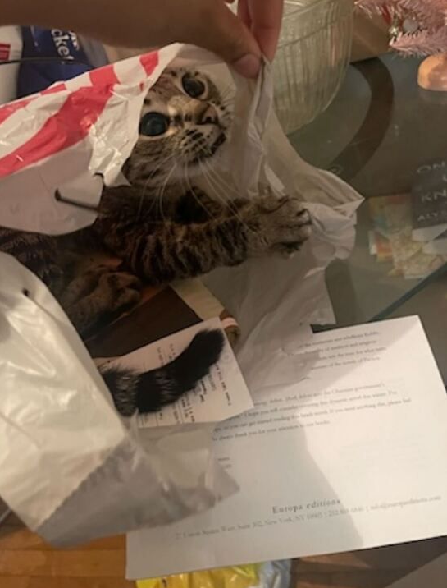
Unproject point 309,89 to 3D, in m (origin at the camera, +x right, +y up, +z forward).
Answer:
(0.09, 0.21, 0.74)

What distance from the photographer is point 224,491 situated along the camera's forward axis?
1.48 feet

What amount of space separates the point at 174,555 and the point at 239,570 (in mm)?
176

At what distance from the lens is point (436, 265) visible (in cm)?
62

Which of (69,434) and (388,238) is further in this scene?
(388,238)

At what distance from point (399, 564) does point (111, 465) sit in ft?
0.84

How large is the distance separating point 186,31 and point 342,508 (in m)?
0.32

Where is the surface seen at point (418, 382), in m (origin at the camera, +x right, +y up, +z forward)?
(0.14, -0.06, 0.51)

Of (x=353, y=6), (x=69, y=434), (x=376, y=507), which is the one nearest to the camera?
(x=69, y=434)

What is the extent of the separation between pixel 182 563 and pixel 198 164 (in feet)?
1.08

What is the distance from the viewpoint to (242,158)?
1.98ft

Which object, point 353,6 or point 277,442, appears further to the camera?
point 353,6

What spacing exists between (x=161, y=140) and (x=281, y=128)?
0.15m

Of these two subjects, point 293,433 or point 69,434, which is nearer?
point 69,434

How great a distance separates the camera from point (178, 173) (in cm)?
63

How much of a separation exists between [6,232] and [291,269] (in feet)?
0.79

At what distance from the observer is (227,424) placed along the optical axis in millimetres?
516

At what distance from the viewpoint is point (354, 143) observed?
75 cm

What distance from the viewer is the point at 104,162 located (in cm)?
50

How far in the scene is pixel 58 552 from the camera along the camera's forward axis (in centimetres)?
67

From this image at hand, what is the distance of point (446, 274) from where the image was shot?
2.04 ft

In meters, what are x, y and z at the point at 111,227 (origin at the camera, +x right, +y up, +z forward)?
(-0.10, 0.06, 0.65)

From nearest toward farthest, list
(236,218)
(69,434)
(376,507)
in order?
(69,434) < (376,507) < (236,218)
